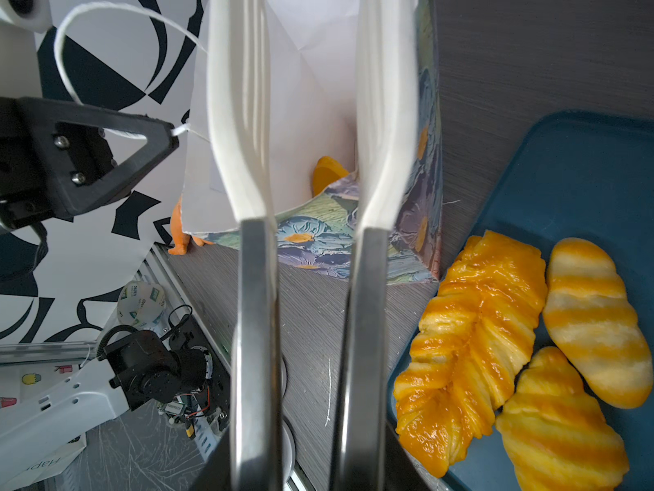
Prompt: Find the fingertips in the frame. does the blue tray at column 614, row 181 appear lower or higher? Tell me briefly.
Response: The blue tray at column 614, row 181 is higher in the frame.

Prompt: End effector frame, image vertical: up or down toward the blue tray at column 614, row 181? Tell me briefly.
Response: Up.

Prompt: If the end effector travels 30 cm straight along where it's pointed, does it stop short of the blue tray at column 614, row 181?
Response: no

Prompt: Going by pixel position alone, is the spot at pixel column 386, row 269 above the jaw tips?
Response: Yes.

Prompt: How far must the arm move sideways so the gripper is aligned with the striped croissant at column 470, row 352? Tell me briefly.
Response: 16.2 cm to the right or so.

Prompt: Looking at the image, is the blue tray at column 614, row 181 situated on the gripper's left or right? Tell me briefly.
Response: My answer: right.

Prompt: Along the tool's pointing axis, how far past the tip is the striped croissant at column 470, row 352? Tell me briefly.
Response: 13.6 cm from the fingertips.

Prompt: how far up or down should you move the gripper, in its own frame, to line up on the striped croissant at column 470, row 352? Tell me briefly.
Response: It's 12.0 cm down in the gripper's frame.

